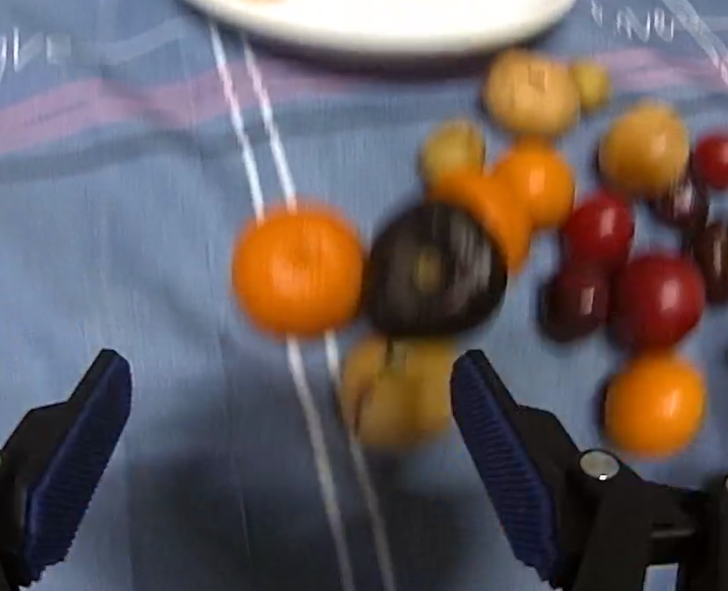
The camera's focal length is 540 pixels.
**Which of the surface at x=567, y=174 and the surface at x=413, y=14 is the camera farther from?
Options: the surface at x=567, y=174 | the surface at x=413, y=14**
the surface at x=413, y=14

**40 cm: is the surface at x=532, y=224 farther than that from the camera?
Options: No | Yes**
No

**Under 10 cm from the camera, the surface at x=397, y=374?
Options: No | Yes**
No

